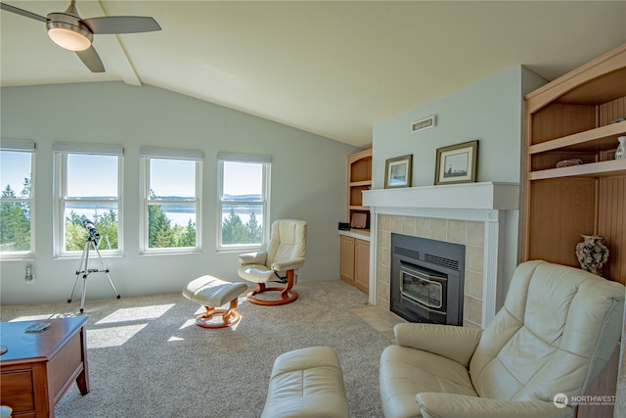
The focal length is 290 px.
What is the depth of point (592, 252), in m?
2.041
